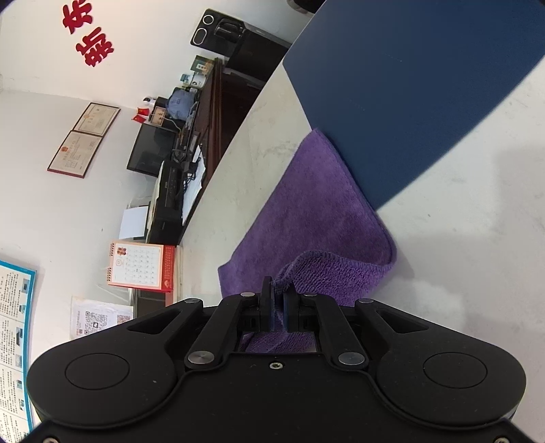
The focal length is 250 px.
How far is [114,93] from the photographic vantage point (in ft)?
5.360

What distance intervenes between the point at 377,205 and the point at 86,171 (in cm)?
178.6

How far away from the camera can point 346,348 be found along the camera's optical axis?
0.060m

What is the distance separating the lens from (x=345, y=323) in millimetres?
74

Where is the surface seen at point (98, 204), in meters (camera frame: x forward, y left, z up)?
(1.282, 1.079, 0.131)

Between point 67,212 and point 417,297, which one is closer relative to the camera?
point 417,297

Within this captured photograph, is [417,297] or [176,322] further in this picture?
[417,297]

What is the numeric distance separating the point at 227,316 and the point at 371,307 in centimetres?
5.1

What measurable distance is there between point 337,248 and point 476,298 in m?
0.133

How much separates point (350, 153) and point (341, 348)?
0.218m

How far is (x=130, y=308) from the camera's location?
92.0cm

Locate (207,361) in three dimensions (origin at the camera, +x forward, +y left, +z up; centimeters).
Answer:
(5.4, 1.7, -3.3)

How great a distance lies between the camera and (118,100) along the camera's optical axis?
1.702 metres

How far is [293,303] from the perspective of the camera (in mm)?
100

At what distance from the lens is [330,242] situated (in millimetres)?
239

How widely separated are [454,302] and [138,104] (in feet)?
7.808

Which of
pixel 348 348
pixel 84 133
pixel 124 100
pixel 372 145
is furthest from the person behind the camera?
pixel 124 100

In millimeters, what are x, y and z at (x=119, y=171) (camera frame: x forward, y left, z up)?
(1462, 1058, 364)

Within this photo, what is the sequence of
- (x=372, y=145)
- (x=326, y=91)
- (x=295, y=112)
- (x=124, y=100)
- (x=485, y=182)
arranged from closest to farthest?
(x=485, y=182) → (x=372, y=145) → (x=326, y=91) → (x=295, y=112) → (x=124, y=100)

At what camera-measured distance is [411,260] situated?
17.0 centimetres

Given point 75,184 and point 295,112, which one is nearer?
point 295,112

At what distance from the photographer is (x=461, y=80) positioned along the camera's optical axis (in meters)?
0.136

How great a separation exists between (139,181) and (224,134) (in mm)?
813
